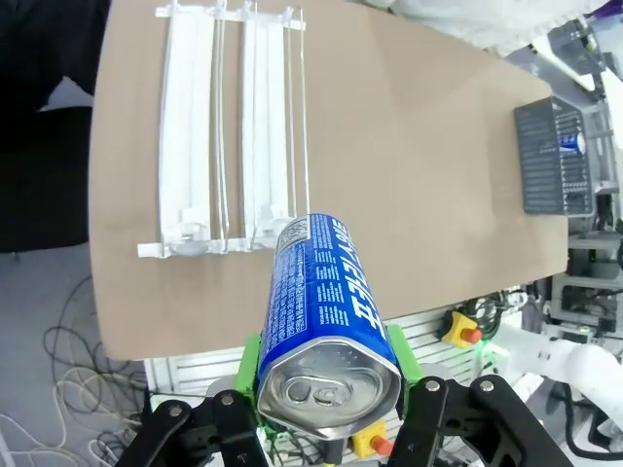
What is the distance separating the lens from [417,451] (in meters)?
0.079

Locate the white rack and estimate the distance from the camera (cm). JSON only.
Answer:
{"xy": [229, 125], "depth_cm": 47.6}

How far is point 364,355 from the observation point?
111 mm

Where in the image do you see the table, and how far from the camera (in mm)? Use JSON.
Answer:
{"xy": [419, 186], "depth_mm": 633}

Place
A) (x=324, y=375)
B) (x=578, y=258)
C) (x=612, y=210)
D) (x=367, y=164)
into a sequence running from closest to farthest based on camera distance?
(x=324, y=375), (x=367, y=164), (x=578, y=258), (x=612, y=210)

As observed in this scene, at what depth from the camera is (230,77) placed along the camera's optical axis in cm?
47.0

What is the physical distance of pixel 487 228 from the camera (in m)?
0.729

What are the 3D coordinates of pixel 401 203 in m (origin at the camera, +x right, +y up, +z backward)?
(0.149, 0.086, -0.617)

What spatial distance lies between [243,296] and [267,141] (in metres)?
0.230

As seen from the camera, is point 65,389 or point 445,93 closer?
point 445,93

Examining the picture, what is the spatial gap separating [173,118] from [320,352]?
0.443 metres

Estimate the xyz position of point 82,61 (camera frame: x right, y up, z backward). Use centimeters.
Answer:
(-53.0, 42.7, -57.9)

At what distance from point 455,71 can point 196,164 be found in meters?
0.589

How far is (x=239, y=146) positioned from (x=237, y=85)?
9.7 centimetres

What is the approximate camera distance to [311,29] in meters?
0.523

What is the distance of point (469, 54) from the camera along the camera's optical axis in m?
0.694

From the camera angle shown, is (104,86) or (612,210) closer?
(104,86)

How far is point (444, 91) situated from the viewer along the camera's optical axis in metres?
0.656

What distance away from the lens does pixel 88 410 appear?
1.135 m
